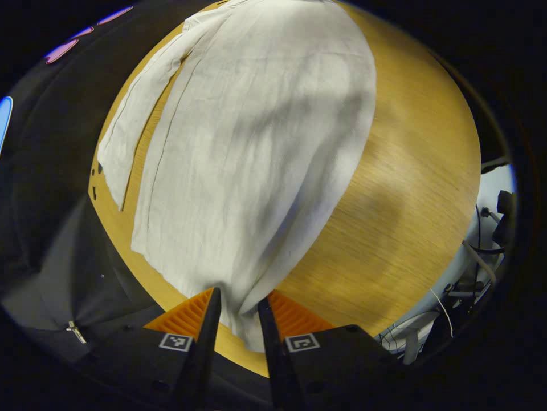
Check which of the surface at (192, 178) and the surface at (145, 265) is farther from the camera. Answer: the surface at (145, 265)
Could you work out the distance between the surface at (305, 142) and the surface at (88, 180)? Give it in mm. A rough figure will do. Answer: roughly 665 millimeters
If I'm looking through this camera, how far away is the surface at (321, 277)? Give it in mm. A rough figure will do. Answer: roughly 113 millimeters
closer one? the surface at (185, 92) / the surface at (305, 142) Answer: the surface at (305, 142)
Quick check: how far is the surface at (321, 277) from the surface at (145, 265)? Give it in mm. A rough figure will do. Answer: roughly 243 millimeters
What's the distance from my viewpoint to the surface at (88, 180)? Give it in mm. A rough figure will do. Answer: roughly 355 millimeters
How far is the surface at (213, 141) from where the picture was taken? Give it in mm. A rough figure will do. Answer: roughly 142 millimeters
